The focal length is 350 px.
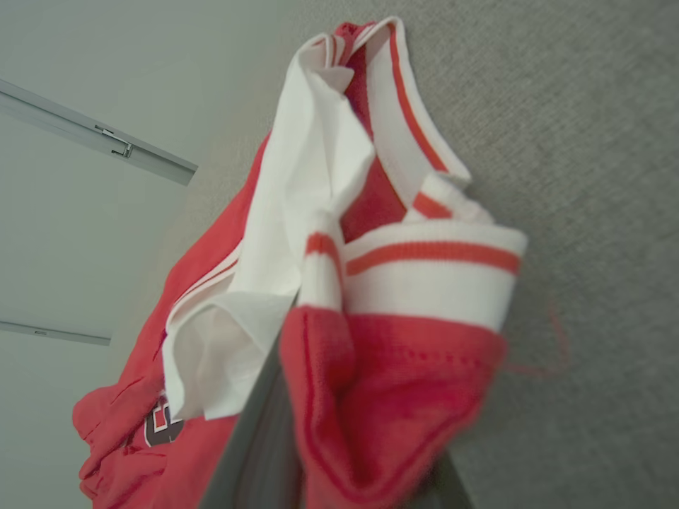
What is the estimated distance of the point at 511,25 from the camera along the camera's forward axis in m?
0.105

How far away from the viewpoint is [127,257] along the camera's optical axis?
3.079 feet

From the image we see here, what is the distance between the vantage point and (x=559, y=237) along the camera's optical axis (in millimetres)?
84

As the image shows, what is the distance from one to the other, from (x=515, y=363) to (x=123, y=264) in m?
1.089

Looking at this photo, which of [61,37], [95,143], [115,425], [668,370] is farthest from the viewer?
[95,143]

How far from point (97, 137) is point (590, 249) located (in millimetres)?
819

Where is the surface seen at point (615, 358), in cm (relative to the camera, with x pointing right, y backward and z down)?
(5.7, -7.3, 2.1)

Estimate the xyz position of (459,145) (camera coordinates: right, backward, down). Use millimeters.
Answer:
(38, -112, -34)

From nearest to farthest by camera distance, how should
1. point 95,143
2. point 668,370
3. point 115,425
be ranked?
point 668,370
point 115,425
point 95,143

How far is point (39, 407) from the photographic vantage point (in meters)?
0.996

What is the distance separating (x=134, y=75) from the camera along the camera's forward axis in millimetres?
585

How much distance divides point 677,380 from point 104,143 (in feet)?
2.765

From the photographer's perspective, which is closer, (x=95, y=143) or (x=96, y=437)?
(x=96, y=437)

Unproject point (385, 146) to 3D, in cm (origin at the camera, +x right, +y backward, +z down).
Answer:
(1.7, -13.0, -4.0)

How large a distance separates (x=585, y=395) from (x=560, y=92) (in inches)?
2.87

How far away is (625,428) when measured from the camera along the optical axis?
7.0 cm

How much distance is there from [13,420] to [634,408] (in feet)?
4.615

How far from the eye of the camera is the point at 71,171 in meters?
0.704

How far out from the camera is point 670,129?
0.072 m

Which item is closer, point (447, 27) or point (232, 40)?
point (447, 27)

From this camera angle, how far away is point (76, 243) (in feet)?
2.838

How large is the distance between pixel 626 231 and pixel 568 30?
5.6cm

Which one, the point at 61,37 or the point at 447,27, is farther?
the point at 61,37
